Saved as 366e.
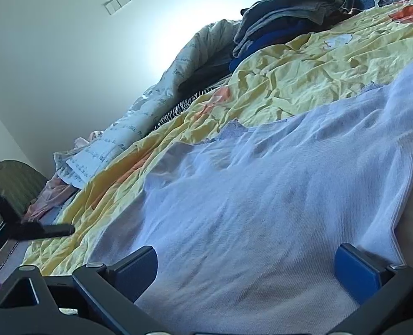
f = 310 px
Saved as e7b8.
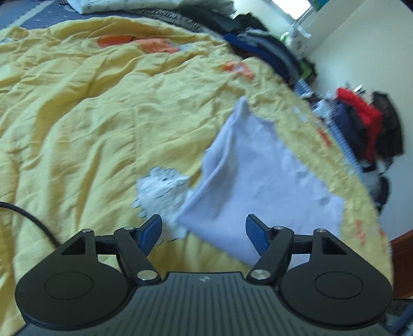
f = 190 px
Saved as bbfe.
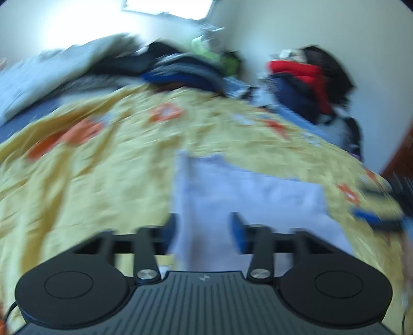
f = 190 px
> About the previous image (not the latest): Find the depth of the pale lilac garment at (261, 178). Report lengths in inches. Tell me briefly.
The pale lilac garment at (261, 178) sits 9.8in from the camera.
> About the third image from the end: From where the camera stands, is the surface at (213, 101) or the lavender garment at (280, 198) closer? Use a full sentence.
In the comparison between the surface at (213, 101) and the lavender garment at (280, 198), the closer to the camera is the lavender garment at (280, 198).
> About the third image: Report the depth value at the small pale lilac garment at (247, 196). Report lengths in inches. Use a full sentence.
The depth of the small pale lilac garment at (247, 196) is 12.1in.
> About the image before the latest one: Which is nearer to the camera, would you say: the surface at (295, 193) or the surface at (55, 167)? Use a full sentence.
In the comparison between the surface at (295, 193) and the surface at (55, 167), the closer to the camera is the surface at (55, 167).
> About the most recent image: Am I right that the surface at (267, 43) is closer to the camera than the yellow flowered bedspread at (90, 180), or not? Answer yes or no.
No
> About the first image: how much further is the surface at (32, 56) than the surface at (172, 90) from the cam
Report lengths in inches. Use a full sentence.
The extra depth of the surface at (32, 56) over the surface at (172, 90) is 33.0in.
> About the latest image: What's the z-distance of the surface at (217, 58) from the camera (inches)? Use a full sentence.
In camera coordinates, the surface at (217, 58) has a depth of 72.3in.
